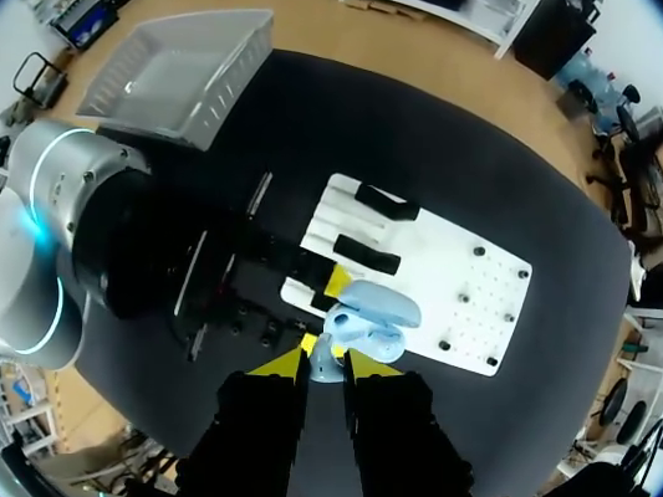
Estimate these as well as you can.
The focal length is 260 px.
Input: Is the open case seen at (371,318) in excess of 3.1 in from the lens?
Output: Yes
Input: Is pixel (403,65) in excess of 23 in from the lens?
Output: Yes
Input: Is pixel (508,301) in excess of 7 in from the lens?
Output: Yes
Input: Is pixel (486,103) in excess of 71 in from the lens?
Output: No
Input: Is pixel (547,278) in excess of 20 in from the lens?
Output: No
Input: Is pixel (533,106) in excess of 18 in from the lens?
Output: Yes
